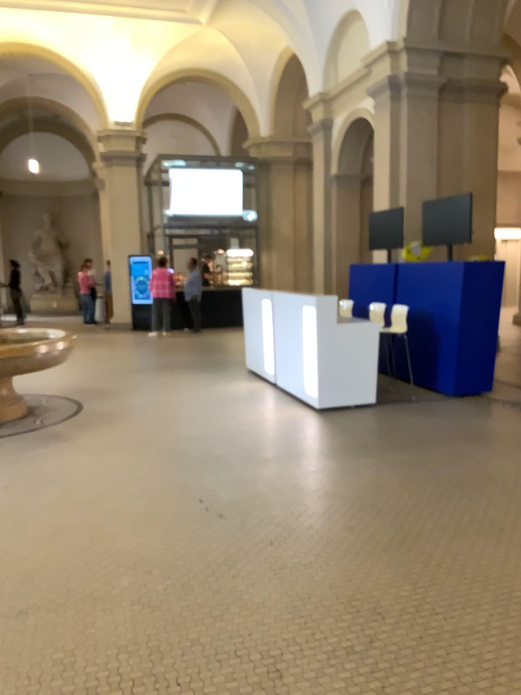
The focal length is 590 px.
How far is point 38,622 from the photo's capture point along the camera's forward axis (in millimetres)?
2436

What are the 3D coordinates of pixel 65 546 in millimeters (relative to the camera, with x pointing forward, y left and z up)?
(3105, 1042, -1062)

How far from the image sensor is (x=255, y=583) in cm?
268

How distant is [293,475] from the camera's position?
407 cm

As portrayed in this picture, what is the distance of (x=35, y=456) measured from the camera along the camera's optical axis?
15.0 ft

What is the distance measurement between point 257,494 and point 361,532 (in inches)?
31.6

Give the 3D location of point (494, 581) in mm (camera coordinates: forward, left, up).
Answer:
(2658, -1055, -1069)

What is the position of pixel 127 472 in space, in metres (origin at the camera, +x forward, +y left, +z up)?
(4.18, 0.96, -0.91)

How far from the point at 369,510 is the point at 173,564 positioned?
121 centimetres

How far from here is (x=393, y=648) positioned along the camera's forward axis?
2205mm

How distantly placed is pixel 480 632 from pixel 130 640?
4.51 ft

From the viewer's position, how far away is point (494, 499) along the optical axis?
11.7 ft

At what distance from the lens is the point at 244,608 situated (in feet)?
8.18

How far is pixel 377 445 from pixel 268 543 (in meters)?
1.83

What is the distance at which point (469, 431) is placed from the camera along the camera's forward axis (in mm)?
4875

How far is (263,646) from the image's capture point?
2.24 metres
